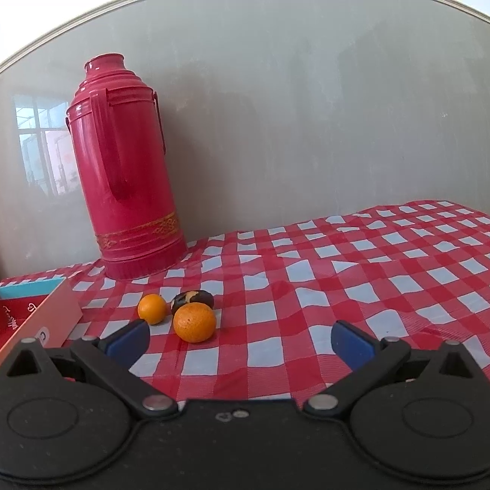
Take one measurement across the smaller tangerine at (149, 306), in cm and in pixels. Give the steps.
True span ~ 3.4 cm
Edge pixels: (140, 299), (165, 319)
Span in the image = sqrt((165 - 140)**2 + (319 - 299)**2) = 32 px
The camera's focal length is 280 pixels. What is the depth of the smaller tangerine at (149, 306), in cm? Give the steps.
Distance from the camera = focal length * true span / span in the image = 280 * 3.4 / 32 = 29.8 cm
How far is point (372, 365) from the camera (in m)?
0.071
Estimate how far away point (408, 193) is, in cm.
53.1
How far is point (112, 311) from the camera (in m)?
0.331
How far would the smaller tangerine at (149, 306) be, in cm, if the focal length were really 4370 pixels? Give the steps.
Distance from the camera = focal length * true span / span in the image = 4370 * 3.4 / 32 = 464.3 cm
